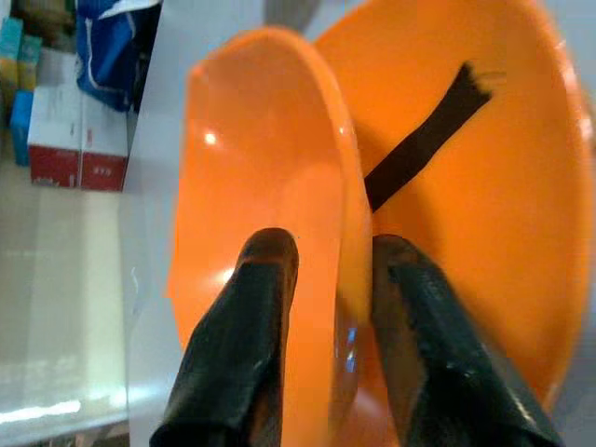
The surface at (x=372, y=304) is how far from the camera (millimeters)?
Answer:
around 81 millimeters
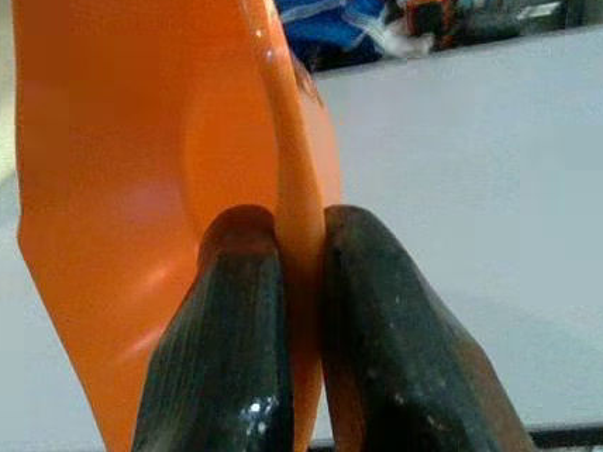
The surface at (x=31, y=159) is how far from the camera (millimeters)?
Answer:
around 194 millimeters
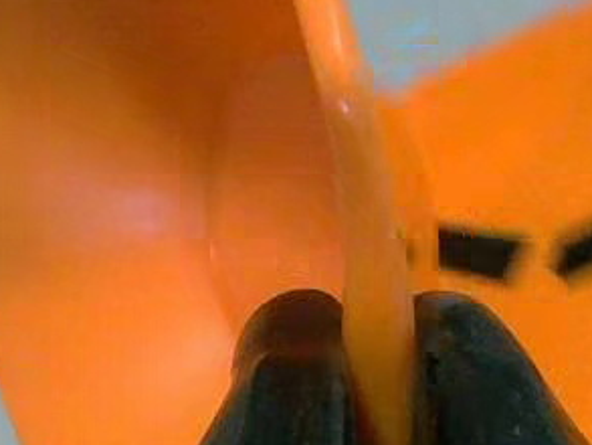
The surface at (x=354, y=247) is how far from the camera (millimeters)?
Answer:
around 78 millimeters
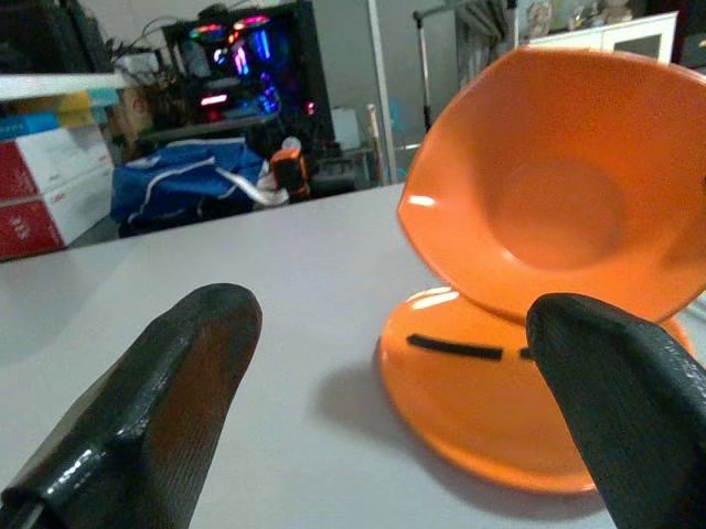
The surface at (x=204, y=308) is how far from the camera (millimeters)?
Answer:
around 83 millimeters
